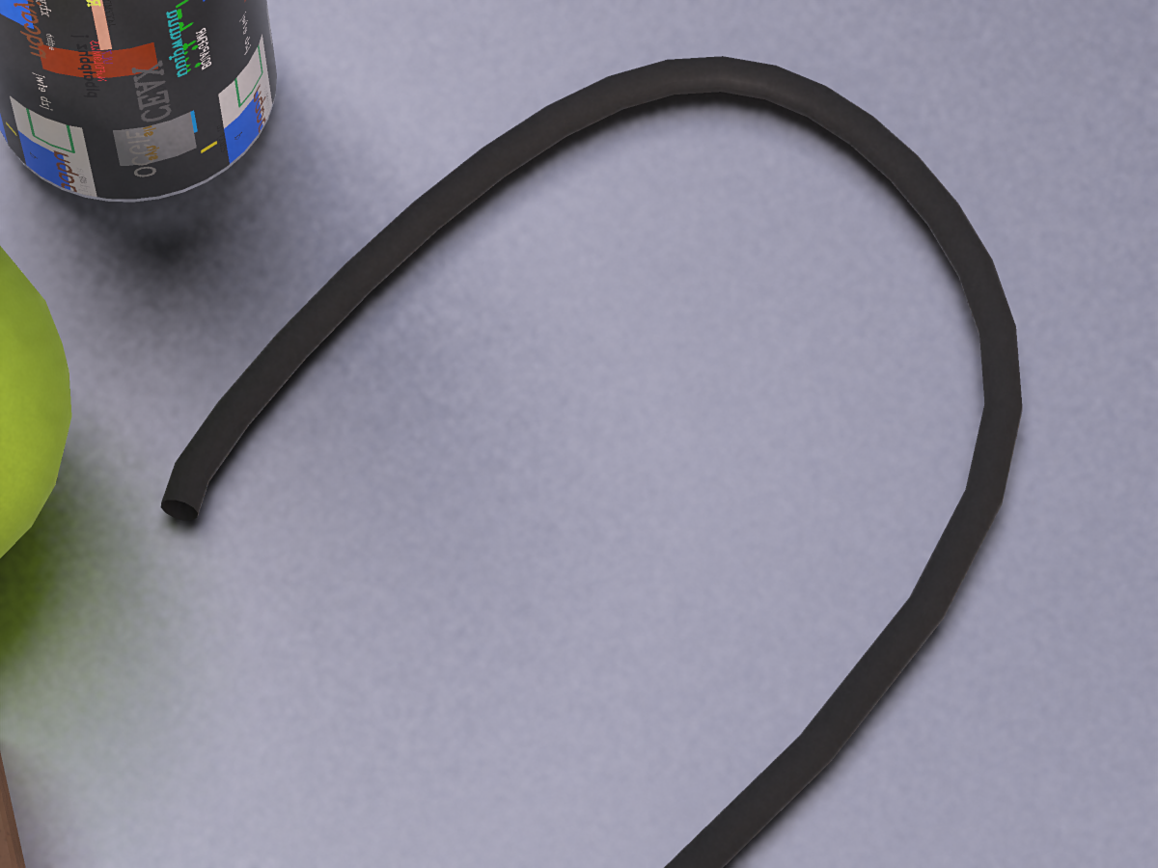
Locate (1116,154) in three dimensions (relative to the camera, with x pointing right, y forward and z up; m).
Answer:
(0.100, 0.685, 0.052)

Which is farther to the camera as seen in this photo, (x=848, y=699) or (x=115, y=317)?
(x=115, y=317)

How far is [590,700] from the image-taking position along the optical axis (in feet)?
2.058

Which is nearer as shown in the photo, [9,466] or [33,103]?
[9,466]

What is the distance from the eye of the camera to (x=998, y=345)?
0.655m

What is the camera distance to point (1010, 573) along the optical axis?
0.639 m

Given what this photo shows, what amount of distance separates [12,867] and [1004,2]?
0.844 feet

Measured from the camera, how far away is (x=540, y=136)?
681mm

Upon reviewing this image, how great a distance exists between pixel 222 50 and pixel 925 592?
0.157 meters

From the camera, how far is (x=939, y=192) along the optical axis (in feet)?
2.207

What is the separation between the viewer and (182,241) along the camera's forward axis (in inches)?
26.67

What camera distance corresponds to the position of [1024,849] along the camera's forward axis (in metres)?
0.612

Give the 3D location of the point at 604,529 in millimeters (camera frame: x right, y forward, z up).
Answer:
(4, 645, -17)

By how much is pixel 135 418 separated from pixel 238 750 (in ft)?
0.228

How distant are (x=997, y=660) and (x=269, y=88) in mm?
173

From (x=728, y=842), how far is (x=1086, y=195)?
0.492 feet

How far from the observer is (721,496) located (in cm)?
64.8

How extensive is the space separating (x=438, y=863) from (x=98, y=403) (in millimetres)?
110

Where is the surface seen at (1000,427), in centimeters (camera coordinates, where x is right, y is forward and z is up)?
(7.4, 64.6, 0.1)

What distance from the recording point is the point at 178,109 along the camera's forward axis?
65.7 centimetres
